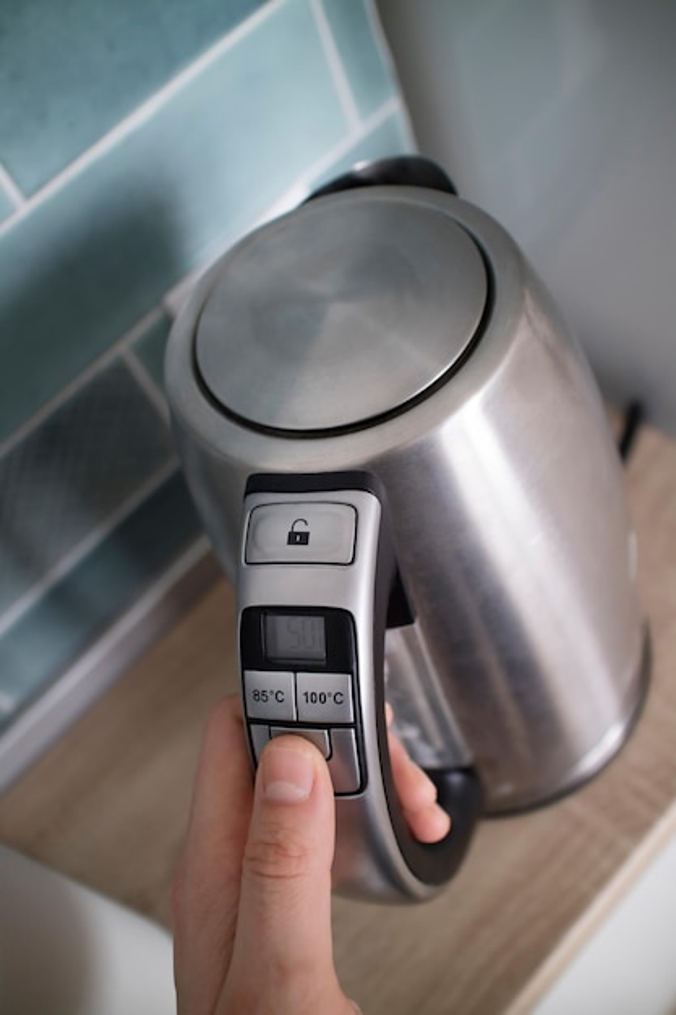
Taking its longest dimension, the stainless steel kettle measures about 24 cm.
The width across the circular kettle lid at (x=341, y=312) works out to 11 cm.
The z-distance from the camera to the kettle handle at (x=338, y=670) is 42 cm.
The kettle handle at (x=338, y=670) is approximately 5 cm in width.
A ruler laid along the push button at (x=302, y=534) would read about 4 cm.
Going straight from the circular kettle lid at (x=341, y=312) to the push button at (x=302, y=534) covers 9 cm.
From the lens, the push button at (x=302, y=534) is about 42 cm away.
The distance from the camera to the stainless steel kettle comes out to 44 cm.
